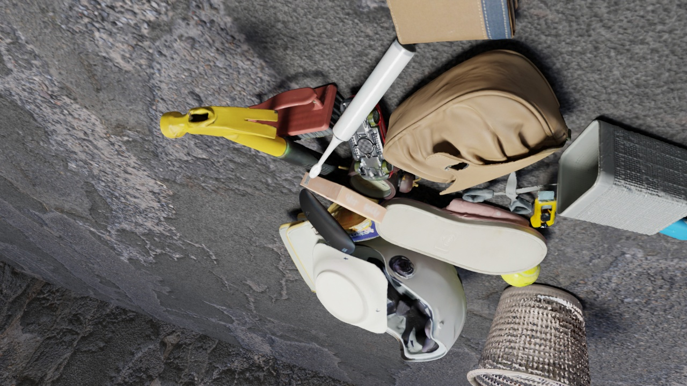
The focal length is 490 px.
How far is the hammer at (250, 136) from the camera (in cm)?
64.8
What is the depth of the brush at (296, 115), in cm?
66.2
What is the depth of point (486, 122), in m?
0.513
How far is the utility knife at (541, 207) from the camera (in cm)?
66.5
